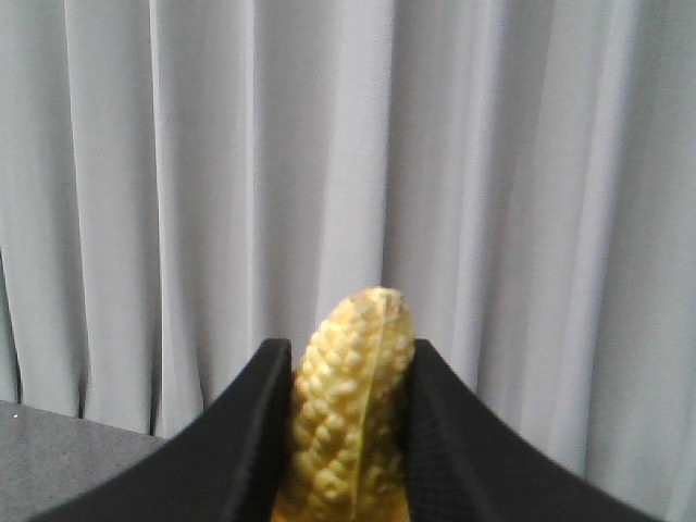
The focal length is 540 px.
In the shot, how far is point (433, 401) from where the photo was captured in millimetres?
90

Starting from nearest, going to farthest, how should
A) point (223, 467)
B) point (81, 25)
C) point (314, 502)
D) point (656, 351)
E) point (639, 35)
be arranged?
point (223, 467) → point (314, 502) → point (639, 35) → point (656, 351) → point (81, 25)

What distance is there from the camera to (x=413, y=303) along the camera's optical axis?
67.0cm

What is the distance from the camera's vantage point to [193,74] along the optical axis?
690 mm

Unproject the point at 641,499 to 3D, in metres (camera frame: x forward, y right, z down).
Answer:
(0.650, 0.347, 0.304)

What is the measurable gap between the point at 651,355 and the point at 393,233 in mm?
320

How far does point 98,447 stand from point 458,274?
58.4 cm

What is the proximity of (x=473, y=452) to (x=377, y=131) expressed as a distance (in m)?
0.57

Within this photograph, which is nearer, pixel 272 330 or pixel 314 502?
pixel 314 502

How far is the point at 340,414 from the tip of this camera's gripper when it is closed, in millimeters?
20

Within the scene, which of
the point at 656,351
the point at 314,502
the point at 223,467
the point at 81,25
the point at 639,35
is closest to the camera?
the point at 223,467

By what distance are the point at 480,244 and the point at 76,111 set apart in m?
0.55

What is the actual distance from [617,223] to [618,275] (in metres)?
0.06

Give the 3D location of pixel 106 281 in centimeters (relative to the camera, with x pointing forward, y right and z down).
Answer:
(77.8, -34.7, 5.2)

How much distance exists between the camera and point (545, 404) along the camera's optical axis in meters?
0.65

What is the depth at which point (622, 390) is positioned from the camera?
0.63 metres

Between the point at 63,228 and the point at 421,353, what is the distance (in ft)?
2.72

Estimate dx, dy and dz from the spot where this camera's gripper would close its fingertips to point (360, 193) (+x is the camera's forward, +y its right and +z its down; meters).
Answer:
(0.515, 0.013, -0.091)

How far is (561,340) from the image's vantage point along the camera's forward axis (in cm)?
61.7

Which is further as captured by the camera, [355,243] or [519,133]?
[355,243]

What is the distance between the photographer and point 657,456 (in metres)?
0.63

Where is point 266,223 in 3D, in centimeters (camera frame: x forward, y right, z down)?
(69.0, -10.5, -2.7)

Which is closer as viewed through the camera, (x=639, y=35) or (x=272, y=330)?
(x=639, y=35)

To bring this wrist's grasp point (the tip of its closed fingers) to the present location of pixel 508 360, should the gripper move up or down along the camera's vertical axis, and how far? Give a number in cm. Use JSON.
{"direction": "down", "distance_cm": 11.1}

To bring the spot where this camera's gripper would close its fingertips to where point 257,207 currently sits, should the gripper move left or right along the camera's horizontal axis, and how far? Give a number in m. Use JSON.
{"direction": "left", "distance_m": 0.115}

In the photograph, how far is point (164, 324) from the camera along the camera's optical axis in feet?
2.47

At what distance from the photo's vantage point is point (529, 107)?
1.954ft
